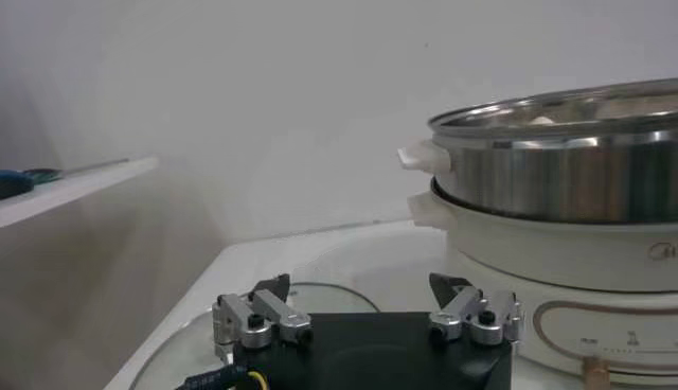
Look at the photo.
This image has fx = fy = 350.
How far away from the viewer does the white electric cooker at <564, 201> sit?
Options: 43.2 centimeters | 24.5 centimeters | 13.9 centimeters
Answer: 24.5 centimeters
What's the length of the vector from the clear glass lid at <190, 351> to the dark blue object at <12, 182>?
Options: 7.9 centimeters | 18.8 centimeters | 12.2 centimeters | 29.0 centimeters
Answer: 29.0 centimeters
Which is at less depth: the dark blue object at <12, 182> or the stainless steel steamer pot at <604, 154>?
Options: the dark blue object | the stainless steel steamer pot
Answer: the stainless steel steamer pot
